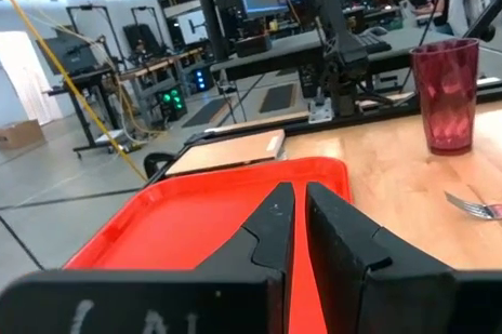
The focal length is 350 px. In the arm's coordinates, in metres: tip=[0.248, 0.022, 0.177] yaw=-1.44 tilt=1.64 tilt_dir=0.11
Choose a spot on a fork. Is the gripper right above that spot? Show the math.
Fork: at (500, 211)
Where the gripper would land: below the image
Offset right in the image ~ 0.205 m
Offset up in the image ~ 0.244 m
Image right, in the arm's axes = (cos(yaw), sin(yaw)) = (cos(-1.44), sin(-1.44)) = (0.130, -0.991)
Image up, in the arm's axes = (-sin(yaw), cos(yaw)) = (0.991, 0.130)
Move = offset right * image right + offset up * image up = 0.205 * (0.130, -0.991) + 0.244 * (0.991, 0.130) = (0.268, -0.171) m
Target = tip + move = (0.248, 0.022) + (0.268, -0.171) = (0.516, -0.149) m
Length of the move = sqrt(0.268**2 + (-0.171)**2) = 0.318 m
Lined up (within 0.02 m)? 0.318 >= 0.02, so no
